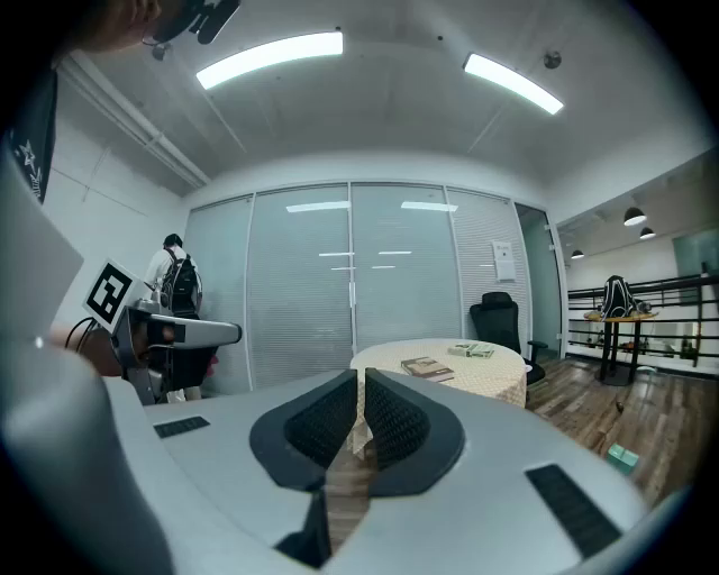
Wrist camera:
Where along the depth axis is the spot at pixel x=428, y=198, counting from the camera? Answer in m.

about 1.67 m

Which of the spot at pixel x=487, y=201 and the spot at pixel x=283, y=347 is at the greater distance from the camera?

the spot at pixel x=487, y=201

Q: distance between the spot at pixel x=325, y=312 and the spot at pixel x=285, y=165? Answer in m.

about 1.74 m

In this photo, does the spot at pixel x=473, y=231 lie less than 0.8 m from the point the shot was taken from? Write 1 for yes and 0 for no.

0

Work out how far the spot at pixel x=283, y=347 is from the spot at pixel x=337, y=253. Answer in m.

about 1.03 m

distance from camera to the spot at pixel x=285, y=165? Answer in m.

about 1.65 m

From the camera, how far is the spot at pixel x=325, y=312? Answer in m.

about 1.52 m

What's the depth to the spot at pixel x=337, y=253? Answer in m.

about 1.58 m

